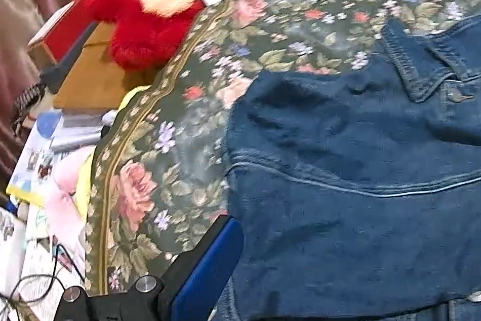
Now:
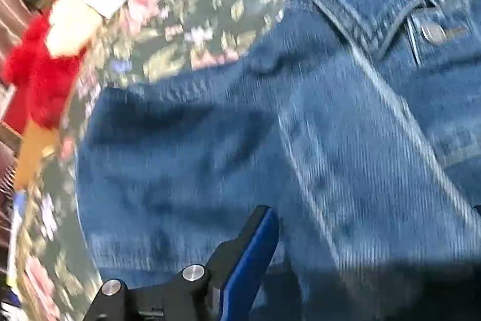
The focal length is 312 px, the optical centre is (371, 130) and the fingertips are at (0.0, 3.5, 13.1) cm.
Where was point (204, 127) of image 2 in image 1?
[320, 108]
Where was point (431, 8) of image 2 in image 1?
[457, 80]
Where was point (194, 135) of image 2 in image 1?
[314, 111]
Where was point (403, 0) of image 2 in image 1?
[443, 71]
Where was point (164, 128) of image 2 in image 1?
[297, 103]
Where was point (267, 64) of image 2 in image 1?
[358, 87]
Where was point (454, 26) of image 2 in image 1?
[468, 94]
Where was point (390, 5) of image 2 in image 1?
[435, 72]
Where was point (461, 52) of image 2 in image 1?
[468, 110]
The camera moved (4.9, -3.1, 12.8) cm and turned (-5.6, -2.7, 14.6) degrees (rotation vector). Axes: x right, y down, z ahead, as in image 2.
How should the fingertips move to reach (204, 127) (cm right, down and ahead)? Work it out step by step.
Same point in image 1: (320, 108)
Lens distortion: too large to triangulate
Estimated depth: about 14.0 cm
Right of the camera: about -8.4 cm
Down from the camera: about -0.2 cm
Offset = (right, down, depth) - fingertips = (-8.4, -0.2, 14.0) - (0.0, 3.5, 13.1) = (-8.4, -3.7, 0.9) cm
Between the fingers? no
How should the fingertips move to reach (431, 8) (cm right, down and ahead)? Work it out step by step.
Same point in image 1: (457, 80)
Lens distortion: small
Corrected for the turn = (457, 80) rotated by (5.6, 2.7, -14.6) degrees = (455, 25)
Shift in x = 455 - 431 = 24 px
Pixels from centre = 455 - 371 = 84 px
Depth = (focal length * move right - pixels from centre * move ahead) / shift = (312 * 4.9 - 84 * 12.8) / 24 = (1528.8 - 1075.2) / 24 = 453.6 / 24 = 18.9 cm
Right of the camera: about 3.9 cm
Down from the camera: about -7.8 cm
Offset = (right, down, depth) - fingertips = (3.9, -7.8, 18.9) - (0.0, 3.5, 13.1) = (3.9, -11.3, 5.8) cm
Between the fingers? no
